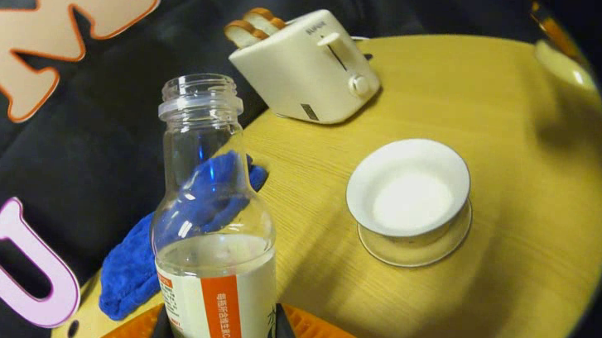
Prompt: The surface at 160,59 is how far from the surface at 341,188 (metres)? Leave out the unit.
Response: 0.408

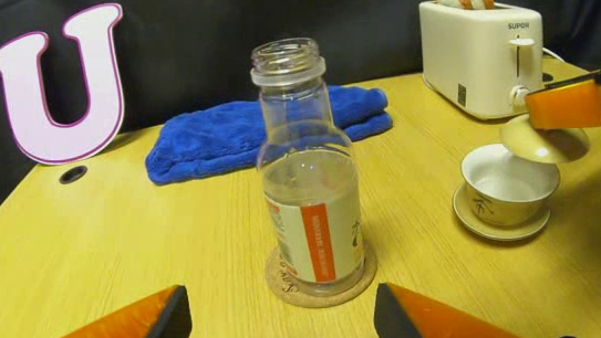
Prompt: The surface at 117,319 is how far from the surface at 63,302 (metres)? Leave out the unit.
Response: 0.234

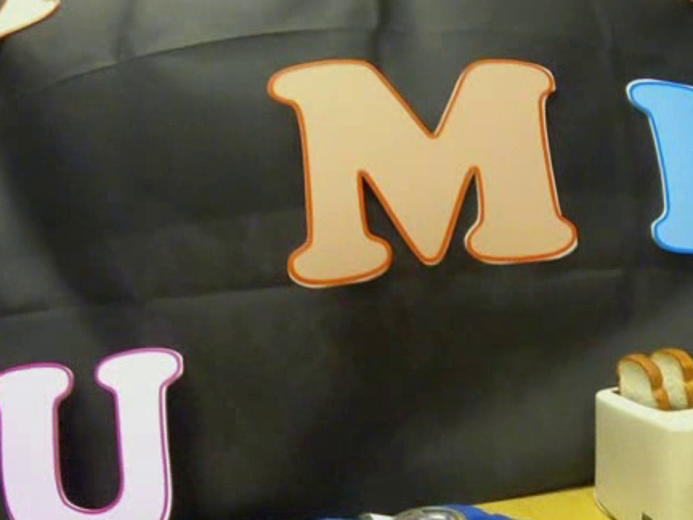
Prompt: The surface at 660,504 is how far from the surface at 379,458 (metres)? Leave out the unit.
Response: 0.343

